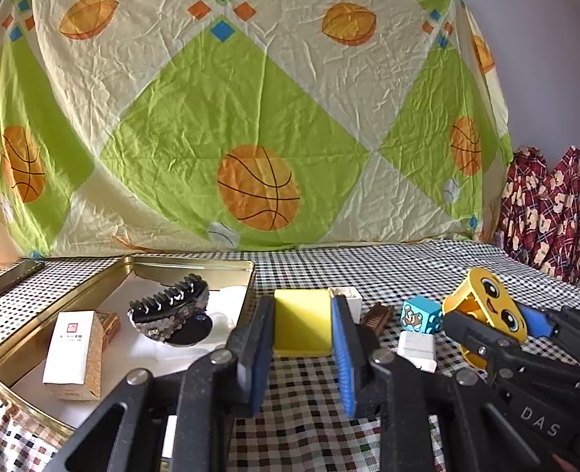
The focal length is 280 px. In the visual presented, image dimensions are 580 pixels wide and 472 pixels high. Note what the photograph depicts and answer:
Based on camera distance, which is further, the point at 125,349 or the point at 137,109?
the point at 137,109

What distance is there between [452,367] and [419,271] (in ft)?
0.93

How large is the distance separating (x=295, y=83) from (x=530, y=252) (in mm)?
850

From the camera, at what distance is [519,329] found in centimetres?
11.9

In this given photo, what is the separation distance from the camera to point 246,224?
51.7 centimetres

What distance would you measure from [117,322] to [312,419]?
0.22 metres

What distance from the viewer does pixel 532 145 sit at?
69.0 centimetres

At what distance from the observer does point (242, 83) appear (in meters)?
0.45

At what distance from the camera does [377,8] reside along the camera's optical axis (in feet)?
1.54

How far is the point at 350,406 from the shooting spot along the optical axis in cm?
6.8

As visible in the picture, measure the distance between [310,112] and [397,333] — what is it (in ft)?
1.35

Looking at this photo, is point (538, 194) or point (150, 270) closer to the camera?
point (150, 270)

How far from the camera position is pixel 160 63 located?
1.289 ft

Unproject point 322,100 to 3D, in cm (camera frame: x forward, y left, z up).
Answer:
(49.3, -6.0, 26.2)

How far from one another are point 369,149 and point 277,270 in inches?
12.21

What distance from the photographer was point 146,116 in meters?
0.41

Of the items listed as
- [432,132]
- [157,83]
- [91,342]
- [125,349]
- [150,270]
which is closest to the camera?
[91,342]

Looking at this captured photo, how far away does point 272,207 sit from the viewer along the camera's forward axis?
51.7 cm

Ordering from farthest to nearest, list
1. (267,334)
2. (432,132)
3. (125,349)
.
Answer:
(432,132), (125,349), (267,334)

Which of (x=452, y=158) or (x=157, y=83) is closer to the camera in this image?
(x=157, y=83)

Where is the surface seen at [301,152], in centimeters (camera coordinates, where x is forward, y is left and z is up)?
(50.7, -2.0, 15.6)

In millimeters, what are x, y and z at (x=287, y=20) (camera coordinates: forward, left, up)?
(432, 11, 428)

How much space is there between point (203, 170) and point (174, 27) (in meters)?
0.29
